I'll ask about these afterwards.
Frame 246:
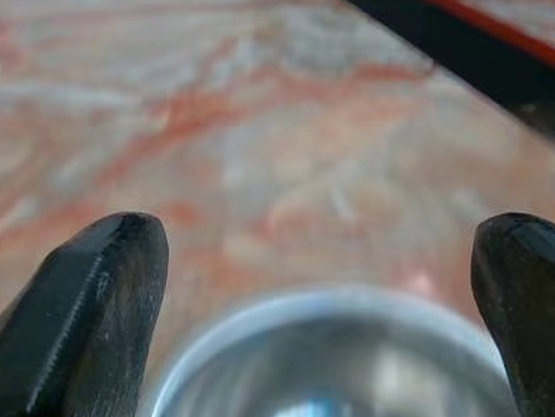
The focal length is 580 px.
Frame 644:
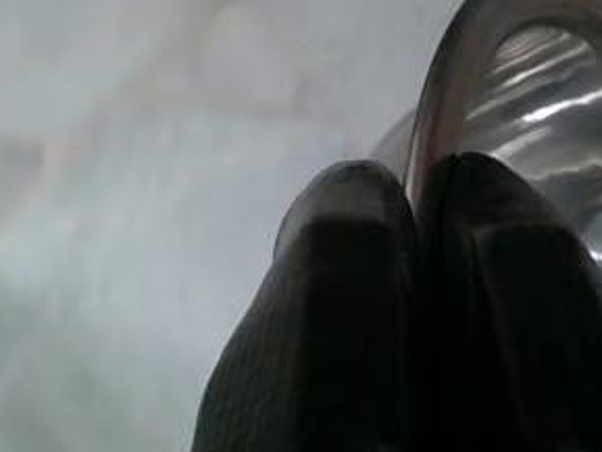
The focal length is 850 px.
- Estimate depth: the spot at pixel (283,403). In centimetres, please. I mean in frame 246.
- 18.7 cm
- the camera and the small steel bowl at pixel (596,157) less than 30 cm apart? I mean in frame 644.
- yes
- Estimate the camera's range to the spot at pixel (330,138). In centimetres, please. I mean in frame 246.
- 38.7 cm
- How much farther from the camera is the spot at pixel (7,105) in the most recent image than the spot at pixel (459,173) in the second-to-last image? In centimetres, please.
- 50.9 cm
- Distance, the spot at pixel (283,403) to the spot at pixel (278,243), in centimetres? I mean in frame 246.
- 11.3 cm
